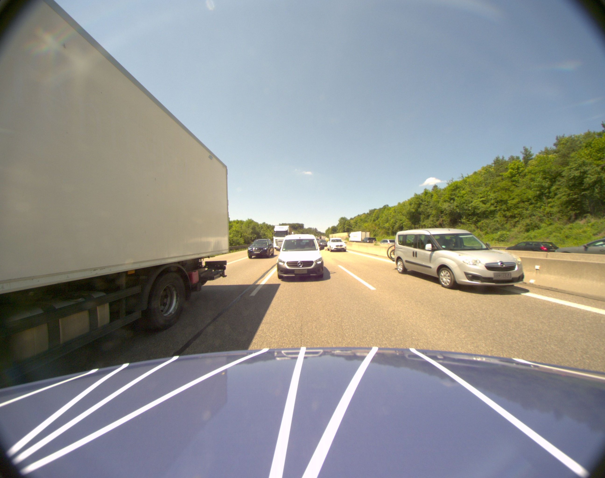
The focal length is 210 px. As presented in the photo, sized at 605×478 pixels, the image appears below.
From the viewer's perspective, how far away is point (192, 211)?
4687 mm

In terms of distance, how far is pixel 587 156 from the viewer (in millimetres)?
28130

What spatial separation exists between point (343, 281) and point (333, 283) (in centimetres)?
69

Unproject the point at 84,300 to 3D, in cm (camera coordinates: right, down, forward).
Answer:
(-323, 87, 313)

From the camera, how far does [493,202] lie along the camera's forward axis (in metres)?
39.0

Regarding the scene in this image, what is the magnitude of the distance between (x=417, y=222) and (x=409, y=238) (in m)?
68.6

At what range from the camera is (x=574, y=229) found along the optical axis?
26751 mm

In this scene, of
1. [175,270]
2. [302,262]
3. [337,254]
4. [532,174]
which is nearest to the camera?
[175,270]

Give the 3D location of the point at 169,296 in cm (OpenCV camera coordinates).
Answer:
(-247, 101, 392)

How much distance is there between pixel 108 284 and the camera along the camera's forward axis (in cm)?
268

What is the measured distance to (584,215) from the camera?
2808 cm

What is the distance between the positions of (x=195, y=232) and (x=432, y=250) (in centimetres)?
680

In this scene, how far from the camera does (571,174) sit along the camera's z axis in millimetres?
27712

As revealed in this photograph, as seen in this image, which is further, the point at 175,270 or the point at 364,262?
the point at 364,262

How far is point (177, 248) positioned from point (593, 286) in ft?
30.1

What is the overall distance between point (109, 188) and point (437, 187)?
82927 mm

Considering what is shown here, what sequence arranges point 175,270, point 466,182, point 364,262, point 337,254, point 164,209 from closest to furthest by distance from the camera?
point 164,209, point 175,270, point 364,262, point 337,254, point 466,182

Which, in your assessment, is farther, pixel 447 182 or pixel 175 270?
pixel 447 182

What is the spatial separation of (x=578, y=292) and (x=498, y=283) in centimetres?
169

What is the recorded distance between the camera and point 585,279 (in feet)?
16.4

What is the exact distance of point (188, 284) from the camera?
4.61 m

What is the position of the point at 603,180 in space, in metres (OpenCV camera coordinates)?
(35.49, -7.17, 25.15)

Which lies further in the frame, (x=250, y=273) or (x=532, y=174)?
(x=532, y=174)
